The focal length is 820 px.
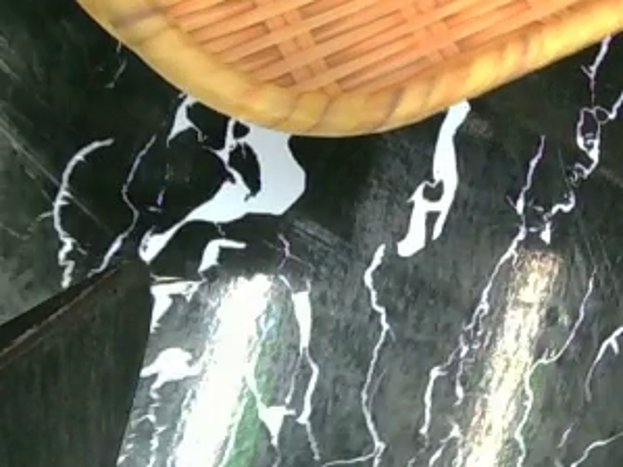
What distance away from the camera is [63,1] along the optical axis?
20.8 cm

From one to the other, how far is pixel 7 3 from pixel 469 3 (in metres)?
0.114

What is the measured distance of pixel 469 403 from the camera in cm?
25.9

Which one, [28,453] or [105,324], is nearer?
[28,453]

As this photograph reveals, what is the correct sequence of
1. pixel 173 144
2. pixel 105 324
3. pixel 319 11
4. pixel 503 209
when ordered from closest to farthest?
1. pixel 105 324
2. pixel 319 11
3. pixel 173 144
4. pixel 503 209

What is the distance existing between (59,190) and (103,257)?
21mm

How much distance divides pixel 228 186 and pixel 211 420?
0.220 ft

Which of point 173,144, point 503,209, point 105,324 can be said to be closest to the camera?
point 105,324

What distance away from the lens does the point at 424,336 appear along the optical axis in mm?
251

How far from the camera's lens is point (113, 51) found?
0.213 m

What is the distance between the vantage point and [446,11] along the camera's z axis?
0.644 feet

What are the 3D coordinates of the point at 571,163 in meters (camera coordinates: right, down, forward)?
(0.083, -0.022, 0.252)

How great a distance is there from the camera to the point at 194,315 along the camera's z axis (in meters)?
0.232

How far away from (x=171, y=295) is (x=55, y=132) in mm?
53

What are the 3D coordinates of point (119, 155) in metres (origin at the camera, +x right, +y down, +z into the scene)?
(-0.050, -0.021, 0.219)

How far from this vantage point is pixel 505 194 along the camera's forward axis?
249 millimetres

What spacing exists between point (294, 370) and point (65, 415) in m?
0.131

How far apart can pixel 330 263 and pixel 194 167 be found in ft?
0.157

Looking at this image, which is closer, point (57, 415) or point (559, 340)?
point (57, 415)

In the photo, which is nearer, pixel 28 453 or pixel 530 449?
pixel 28 453

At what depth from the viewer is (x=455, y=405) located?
258 millimetres

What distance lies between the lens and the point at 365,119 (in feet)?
0.611

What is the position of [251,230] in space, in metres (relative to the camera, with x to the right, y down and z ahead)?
(-0.016, -0.001, 0.231)
